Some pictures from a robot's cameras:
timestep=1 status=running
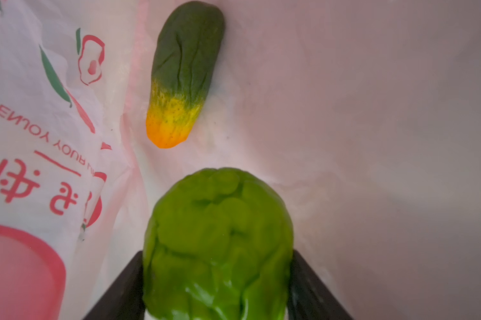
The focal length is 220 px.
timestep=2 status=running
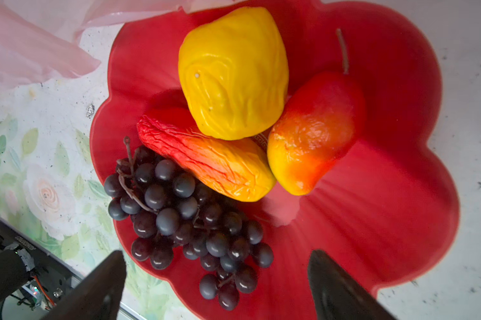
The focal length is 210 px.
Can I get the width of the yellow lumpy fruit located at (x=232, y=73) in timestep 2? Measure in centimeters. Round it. 6
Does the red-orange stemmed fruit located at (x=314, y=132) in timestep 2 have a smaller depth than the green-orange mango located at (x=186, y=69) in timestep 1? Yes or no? Yes
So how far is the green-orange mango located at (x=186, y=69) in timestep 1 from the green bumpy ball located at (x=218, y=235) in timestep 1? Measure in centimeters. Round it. 12
